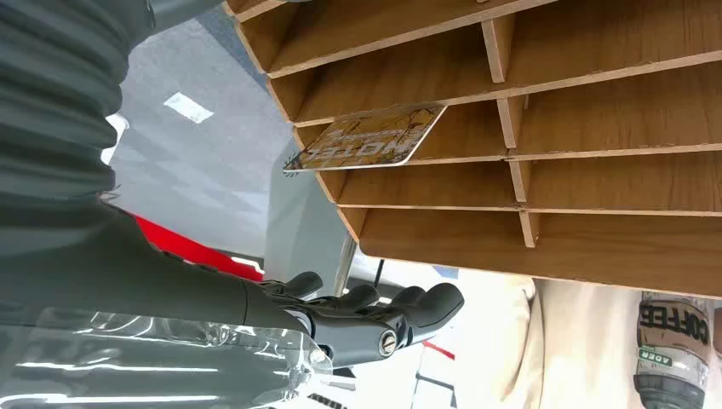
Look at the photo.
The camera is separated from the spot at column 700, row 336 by 55 cm.
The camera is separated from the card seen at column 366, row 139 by 15 cm.
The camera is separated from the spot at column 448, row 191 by 19 cm.
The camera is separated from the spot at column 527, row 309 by 56 cm.
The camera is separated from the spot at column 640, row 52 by 11 cm.
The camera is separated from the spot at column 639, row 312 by 57 cm.
